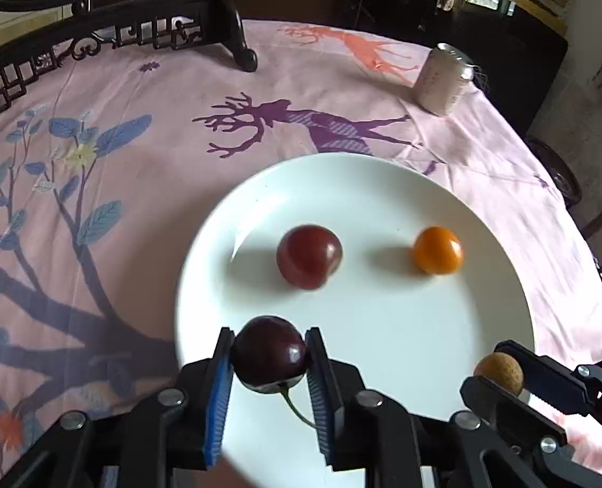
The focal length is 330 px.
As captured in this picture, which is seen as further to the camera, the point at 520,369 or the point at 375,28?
the point at 375,28

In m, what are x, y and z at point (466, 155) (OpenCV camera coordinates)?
(0.192, -0.102, 0.335)

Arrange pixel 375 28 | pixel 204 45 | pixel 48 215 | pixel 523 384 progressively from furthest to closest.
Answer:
1. pixel 375 28
2. pixel 204 45
3. pixel 48 215
4. pixel 523 384

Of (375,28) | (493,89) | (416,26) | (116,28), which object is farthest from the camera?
(416,26)

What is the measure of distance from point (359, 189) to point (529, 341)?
0.184m

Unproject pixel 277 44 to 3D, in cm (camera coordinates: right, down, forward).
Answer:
(-2.8, -29.2, 41.6)

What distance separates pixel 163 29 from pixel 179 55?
4.3 cm

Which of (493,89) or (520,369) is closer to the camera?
(520,369)

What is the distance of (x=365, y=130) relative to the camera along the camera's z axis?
32.7cm

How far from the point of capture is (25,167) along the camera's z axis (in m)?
0.219

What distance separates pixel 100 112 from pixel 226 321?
256 millimetres

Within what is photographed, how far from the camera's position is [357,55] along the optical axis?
1.471 ft

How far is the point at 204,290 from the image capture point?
0.176m

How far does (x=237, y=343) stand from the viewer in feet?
0.354

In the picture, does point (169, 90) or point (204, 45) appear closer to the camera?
point (169, 90)

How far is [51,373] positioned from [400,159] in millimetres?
338

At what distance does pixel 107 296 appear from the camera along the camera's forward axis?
18.4 cm

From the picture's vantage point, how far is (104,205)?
21.7cm

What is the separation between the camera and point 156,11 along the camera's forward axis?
287 mm

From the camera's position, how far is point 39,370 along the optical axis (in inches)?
5.74

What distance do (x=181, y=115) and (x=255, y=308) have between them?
206 millimetres

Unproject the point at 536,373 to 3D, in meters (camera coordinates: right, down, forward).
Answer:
(0.110, 0.057, 0.114)

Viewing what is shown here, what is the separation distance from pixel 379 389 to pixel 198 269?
13.2 centimetres
